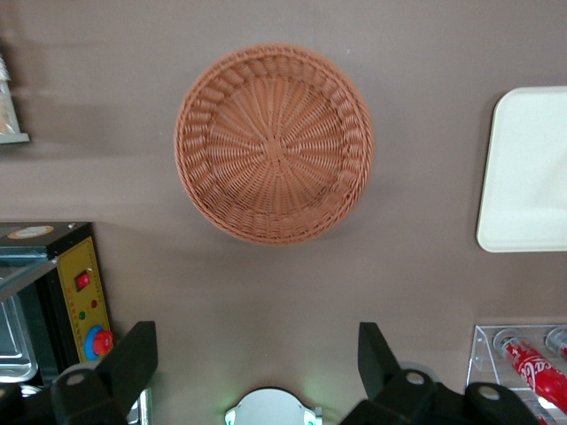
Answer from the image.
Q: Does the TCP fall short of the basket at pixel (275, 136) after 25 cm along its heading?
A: yes
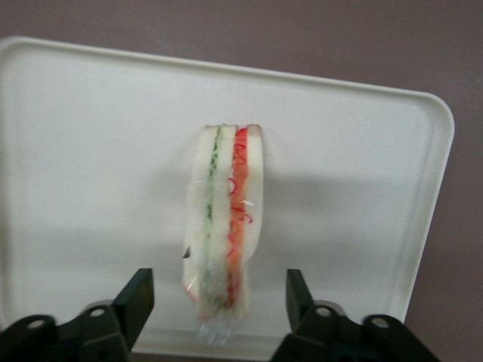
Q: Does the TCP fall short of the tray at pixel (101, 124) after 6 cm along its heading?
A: yes
